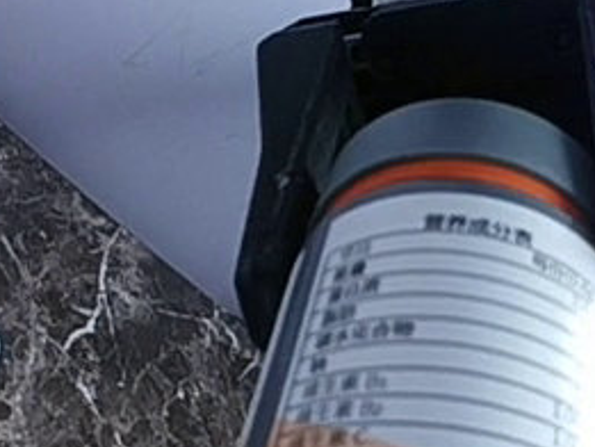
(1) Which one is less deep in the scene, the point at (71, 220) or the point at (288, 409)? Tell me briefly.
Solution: The point at (288, 409) is the nearer one.
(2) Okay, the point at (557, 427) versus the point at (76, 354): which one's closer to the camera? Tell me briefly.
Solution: It's the point at (557, 427).
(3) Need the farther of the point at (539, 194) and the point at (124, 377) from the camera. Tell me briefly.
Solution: The point at (124, 377) is further.
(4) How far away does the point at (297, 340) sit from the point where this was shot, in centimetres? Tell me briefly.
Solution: Roughly 9.3 centimetres.
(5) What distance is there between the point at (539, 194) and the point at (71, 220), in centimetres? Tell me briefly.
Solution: Close to 59.0 centimetres.
